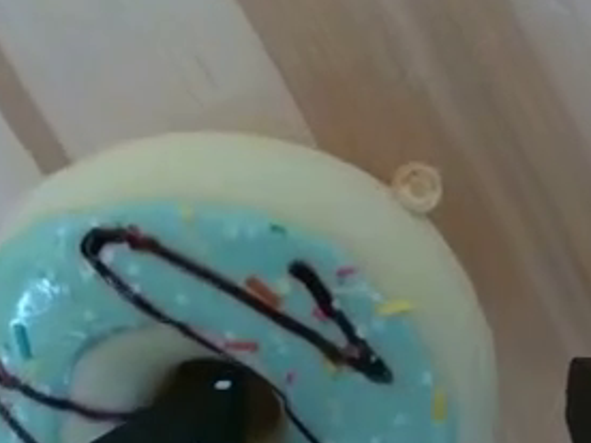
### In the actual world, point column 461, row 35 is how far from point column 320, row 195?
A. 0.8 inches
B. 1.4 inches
B

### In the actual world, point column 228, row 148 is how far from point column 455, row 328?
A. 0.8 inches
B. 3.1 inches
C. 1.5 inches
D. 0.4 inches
C

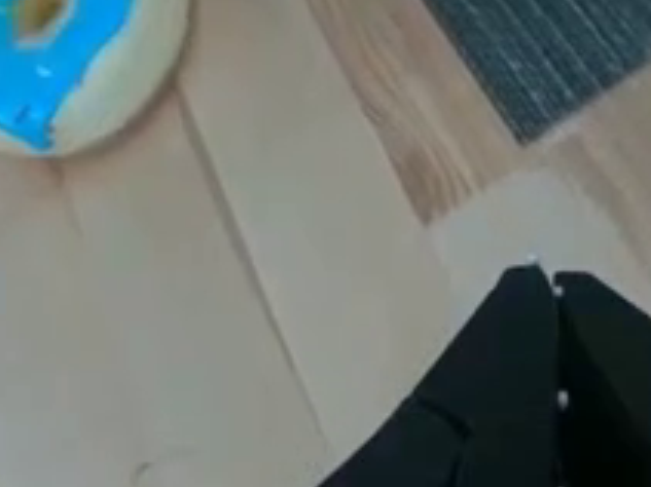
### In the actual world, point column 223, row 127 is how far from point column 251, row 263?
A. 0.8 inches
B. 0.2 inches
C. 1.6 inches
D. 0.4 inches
C

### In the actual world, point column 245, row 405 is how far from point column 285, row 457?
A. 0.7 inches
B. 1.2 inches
A

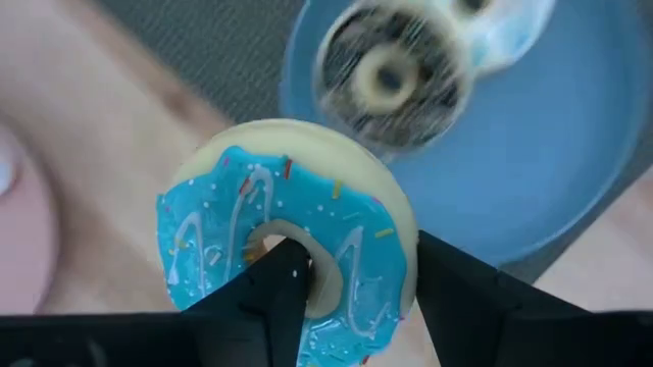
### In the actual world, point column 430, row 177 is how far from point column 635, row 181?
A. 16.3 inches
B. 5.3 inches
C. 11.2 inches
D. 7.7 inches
B

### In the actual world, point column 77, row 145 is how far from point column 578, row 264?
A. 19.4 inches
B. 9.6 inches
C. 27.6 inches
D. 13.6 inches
D

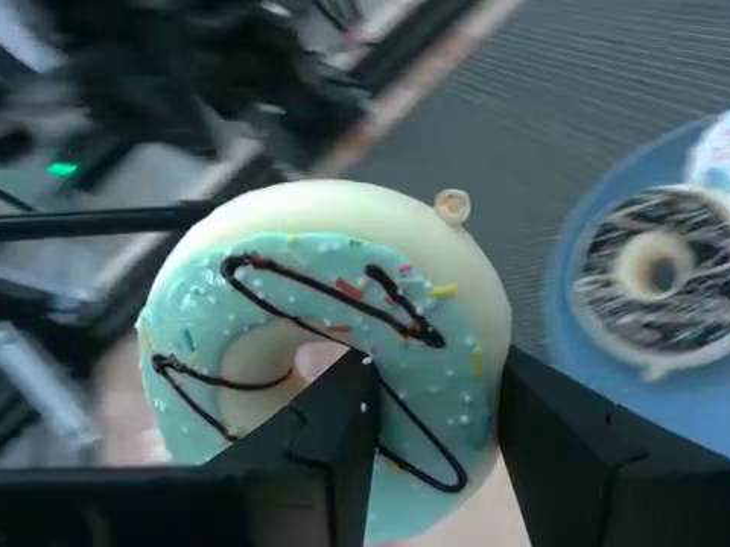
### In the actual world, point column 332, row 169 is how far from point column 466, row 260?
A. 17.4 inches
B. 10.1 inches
A

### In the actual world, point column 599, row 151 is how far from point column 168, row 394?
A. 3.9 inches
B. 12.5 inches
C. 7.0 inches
B

